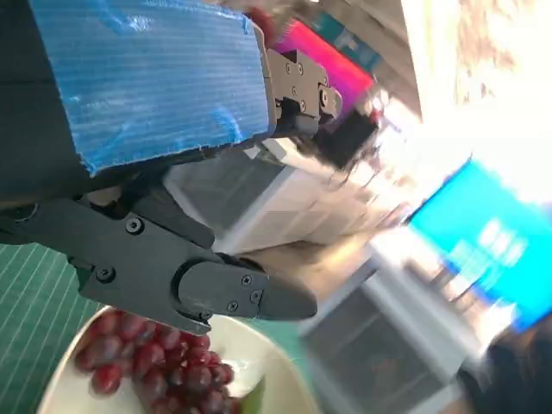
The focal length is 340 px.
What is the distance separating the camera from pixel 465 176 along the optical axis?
120.1 centimetres

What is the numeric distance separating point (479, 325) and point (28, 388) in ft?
4.386

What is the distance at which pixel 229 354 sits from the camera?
333 millimetres

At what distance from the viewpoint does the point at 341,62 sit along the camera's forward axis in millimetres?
1789

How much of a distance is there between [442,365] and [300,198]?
1.208 meters

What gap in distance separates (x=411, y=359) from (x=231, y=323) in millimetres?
1203

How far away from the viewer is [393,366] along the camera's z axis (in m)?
1.329

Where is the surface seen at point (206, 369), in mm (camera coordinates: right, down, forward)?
(-51, 121, 253)

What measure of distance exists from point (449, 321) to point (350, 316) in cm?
42.2

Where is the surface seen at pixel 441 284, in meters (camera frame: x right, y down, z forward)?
(0.629, 0.284, 1.272)

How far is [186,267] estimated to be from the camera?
91 millimetres

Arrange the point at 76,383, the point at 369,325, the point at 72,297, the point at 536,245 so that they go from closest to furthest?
the point at 76,383 < the point at 72,297 < the point at 536,245 < the point at 369,325

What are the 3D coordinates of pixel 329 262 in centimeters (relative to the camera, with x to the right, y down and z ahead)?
(50.0, 49.4, 312.9)

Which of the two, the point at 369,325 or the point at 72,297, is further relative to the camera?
the point at 369,325

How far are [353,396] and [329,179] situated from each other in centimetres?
120.5

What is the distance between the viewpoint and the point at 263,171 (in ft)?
5.989

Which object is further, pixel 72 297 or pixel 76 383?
pixel 72 297

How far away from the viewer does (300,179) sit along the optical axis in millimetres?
1856

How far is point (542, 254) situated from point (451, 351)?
0.435 m

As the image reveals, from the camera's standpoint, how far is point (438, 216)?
1.243m

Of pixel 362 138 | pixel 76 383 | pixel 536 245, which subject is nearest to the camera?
pixel 76 383

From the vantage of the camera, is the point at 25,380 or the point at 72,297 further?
the point at 72,297

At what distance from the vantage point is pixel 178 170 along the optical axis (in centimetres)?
216.2
